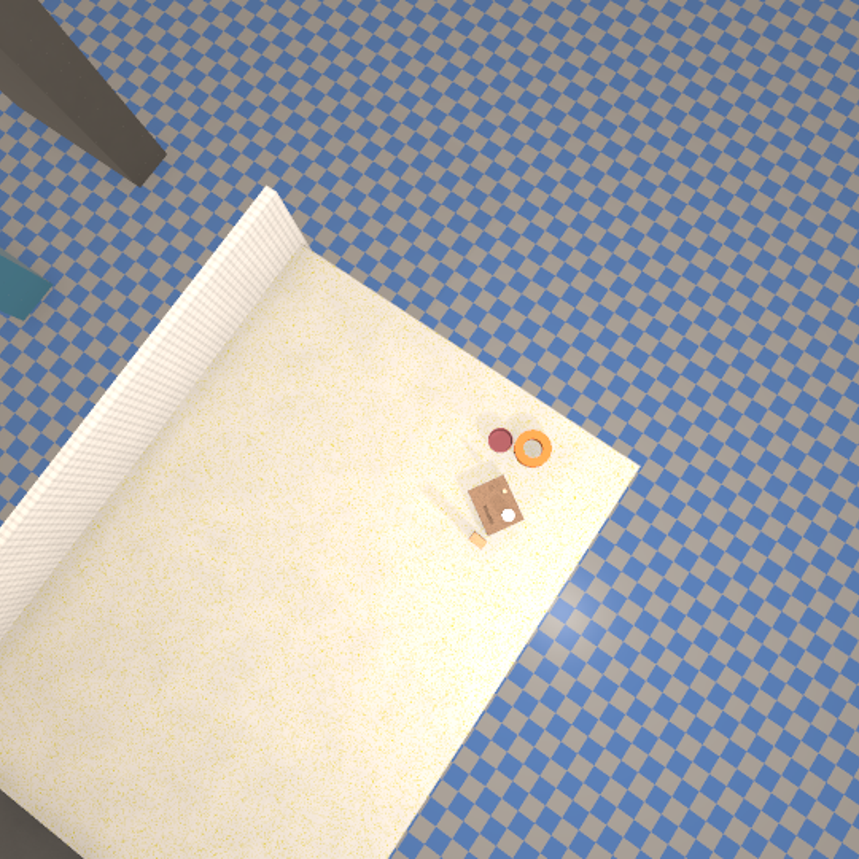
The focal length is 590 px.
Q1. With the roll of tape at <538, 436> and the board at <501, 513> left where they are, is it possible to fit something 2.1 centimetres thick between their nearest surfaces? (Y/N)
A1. Y

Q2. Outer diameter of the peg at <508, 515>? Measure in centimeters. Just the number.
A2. 2.0

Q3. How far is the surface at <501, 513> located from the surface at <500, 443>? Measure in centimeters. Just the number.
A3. 11.7

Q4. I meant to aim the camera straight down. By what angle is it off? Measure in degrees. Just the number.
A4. 10

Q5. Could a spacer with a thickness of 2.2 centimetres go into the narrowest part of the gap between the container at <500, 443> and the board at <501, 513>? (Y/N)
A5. Y

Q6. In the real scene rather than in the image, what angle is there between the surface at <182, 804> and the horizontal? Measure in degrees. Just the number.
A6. 0

